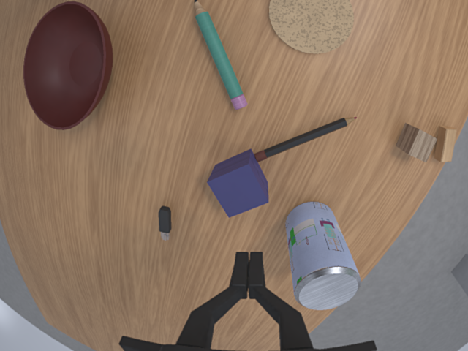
**In the wrist image, what vertical offset does the coaster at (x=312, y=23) have from the end effector's pointing axis?**
Jog 17.1 cm up.

**What is the Euclidean distance from the gripper fingertips to the marker at (x=219, y=56)?**
My estimate: 18.8 cm.

**Report fingertip-to-can range.**
That's about 8.8 cm.

**hmm, the bowl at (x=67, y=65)... left of my hand or right?**
Should be left.

**How much approach distance remains between the fingertips and the cube at (x=416, y=142)?**
11.3 cm more.

**how far ahead along the gripper direction is the bowl**
The bowl: 13.8 cm.

**What lateral offset separates the block at (x=239, y=183) from the gripper's fingertips?**
1.5 cm left or so.

